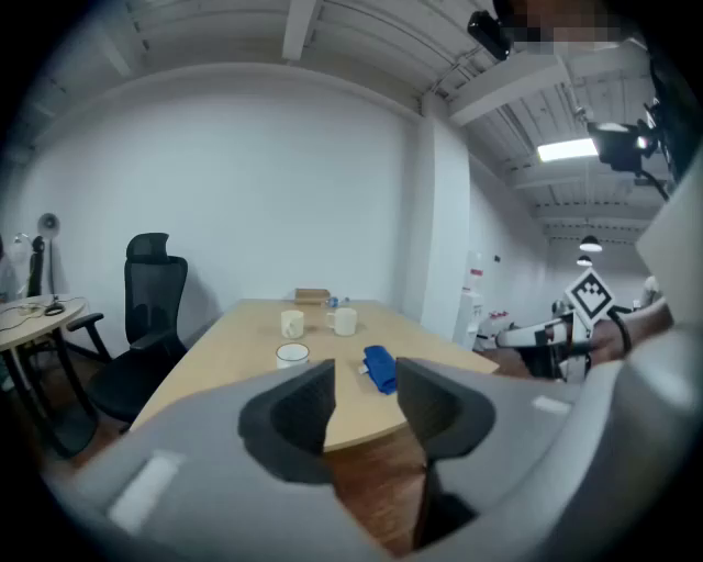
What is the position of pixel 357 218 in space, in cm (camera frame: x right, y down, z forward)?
(0.9, -45.4, 117.8)

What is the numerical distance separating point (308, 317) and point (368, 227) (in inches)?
31.23

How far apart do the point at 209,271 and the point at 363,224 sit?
1.116 meters

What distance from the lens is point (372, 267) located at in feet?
4.188

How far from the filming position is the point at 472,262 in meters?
1.550

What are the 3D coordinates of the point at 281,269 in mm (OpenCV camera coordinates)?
(-494, -72, 1041)

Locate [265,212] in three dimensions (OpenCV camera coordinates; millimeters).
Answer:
(-589, -441, 949)

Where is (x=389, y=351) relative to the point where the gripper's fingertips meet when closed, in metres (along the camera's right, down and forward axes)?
(0.112, 0.206, 0.456)

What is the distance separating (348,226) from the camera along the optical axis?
45.78 inches

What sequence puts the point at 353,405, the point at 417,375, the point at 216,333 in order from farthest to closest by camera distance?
the point at 216,333 → the point at 353,405 → the point at 417,375

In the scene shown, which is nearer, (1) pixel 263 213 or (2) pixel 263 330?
(2) pixel 263 330

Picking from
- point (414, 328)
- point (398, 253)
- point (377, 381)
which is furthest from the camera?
point (398, 253)

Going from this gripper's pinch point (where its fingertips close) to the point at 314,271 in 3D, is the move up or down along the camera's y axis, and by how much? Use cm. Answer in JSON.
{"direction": "up", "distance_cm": 11.3}

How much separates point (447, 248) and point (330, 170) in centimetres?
109.0

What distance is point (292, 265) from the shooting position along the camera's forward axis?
1064 millimetres

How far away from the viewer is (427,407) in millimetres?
69

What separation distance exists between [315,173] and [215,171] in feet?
2.241

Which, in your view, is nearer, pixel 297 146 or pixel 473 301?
pixel 297 146

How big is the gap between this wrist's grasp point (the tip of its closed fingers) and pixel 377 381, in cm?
32.6

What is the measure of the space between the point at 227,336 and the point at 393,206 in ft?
4.469

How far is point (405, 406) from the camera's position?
0.090 meters

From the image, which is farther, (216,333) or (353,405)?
(216,333)

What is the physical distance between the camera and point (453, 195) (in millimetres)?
1210

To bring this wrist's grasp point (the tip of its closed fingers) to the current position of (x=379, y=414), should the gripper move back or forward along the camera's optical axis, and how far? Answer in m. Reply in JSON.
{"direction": "forward", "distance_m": 0.183}

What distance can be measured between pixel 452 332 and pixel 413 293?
22.90 inches

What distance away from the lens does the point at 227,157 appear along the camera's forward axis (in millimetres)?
778

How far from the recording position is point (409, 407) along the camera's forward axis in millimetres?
86
